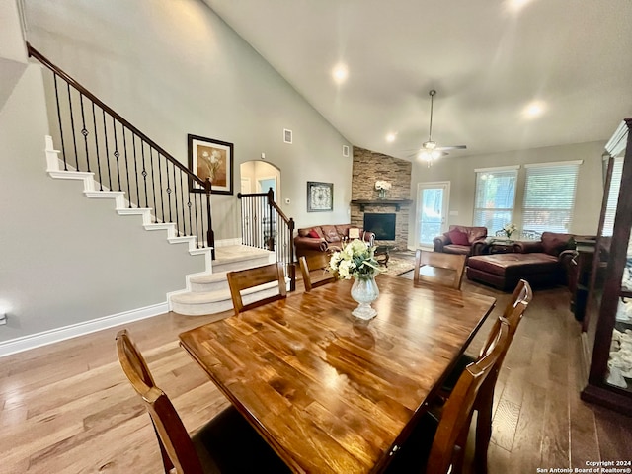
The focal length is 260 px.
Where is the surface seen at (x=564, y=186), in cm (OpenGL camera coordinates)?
(523, 107, -550)

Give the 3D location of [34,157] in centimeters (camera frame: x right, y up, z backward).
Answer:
(-256, 72, -238)

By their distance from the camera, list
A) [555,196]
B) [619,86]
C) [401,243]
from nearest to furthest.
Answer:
1. [619,86]
2. [555,196]
3. [401,243]

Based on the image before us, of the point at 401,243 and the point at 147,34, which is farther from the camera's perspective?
the point at 401,243

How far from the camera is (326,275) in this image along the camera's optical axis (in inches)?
192

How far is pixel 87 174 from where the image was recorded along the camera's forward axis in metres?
2.64

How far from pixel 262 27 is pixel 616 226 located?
5.26m

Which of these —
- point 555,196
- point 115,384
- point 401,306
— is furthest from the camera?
point 555,196

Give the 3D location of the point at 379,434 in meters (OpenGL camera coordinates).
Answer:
(0.17, -0.54, -0.71)

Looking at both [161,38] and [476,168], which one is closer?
[161,38]

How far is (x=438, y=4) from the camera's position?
3123mm

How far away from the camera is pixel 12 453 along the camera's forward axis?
1433 mm

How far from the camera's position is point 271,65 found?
17.5 ft

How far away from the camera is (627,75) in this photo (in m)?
3.44

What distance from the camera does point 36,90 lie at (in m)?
2.37

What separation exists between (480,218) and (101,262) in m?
7.66

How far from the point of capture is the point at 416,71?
4.18m

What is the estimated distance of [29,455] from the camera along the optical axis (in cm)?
142

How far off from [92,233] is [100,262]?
0.31 metres

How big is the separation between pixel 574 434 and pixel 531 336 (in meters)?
1.43

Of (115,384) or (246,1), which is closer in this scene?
(115,384)

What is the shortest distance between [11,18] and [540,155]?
8047 millimetres

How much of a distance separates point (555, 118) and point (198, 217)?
259 inches
